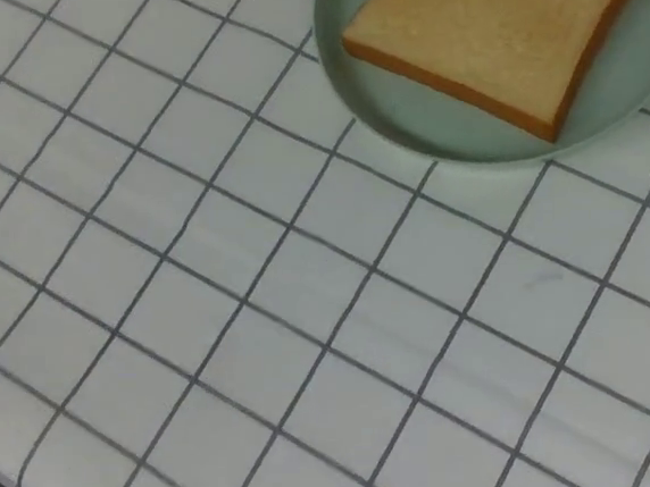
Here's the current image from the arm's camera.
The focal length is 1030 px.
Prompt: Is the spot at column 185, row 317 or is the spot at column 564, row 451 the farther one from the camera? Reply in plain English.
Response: When the spot at column 185, row 317 and the spot at column 564, row 451 are compared by camera distance, the farther is the spot at column 185, row 317.

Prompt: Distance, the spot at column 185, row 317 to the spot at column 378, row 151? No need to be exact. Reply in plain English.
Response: The estimated distance from the spot at column 378, row 151 to the spot at column 185, row 317 is 5 inches.

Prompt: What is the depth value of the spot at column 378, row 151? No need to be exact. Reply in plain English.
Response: The photo places the spot at column 378, row 151 at a depth of 19 inches.

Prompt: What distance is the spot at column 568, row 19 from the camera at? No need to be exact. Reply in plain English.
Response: From the lens, the spot at column 568, row 19 is about 17 inches away.

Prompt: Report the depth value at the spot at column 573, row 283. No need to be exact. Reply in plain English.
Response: The camera is separated from the spot at column 573, row 283 by 17 inches.

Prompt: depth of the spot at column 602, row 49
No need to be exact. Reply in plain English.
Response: Relative to the camera, the spot at column 602, row 49 sits at a depth of 19 inches.

